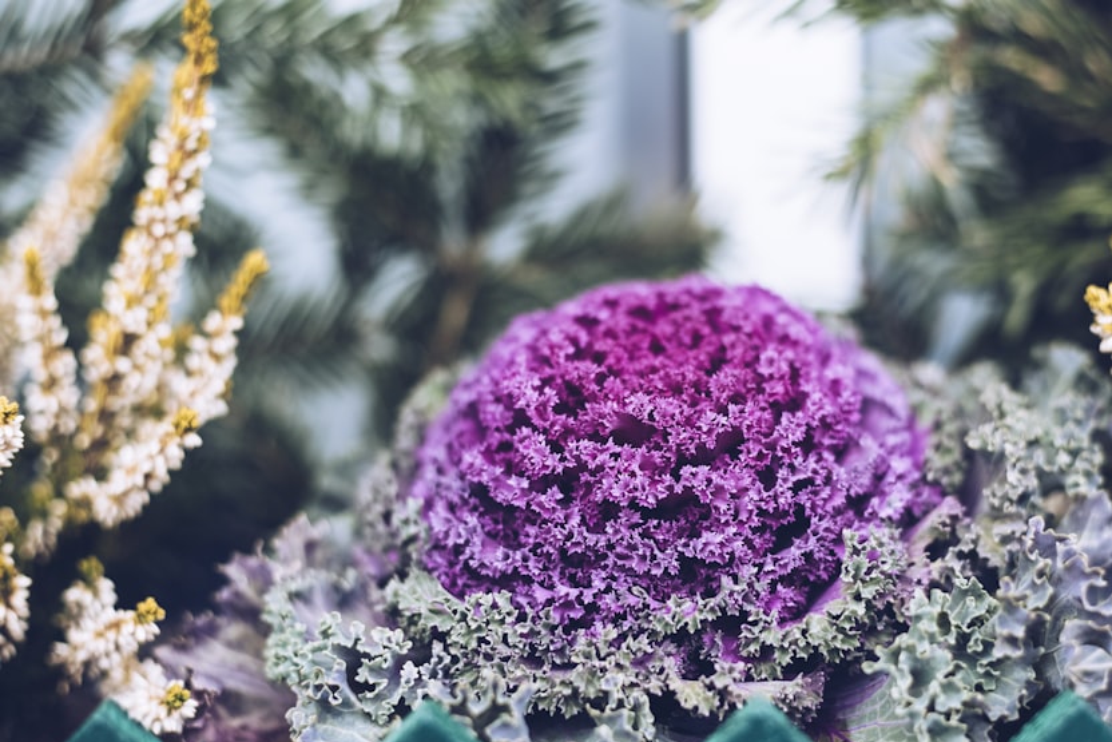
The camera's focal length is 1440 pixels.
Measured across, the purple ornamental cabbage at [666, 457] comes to 14.1 cm.
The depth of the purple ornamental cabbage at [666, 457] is 38.7 cm.
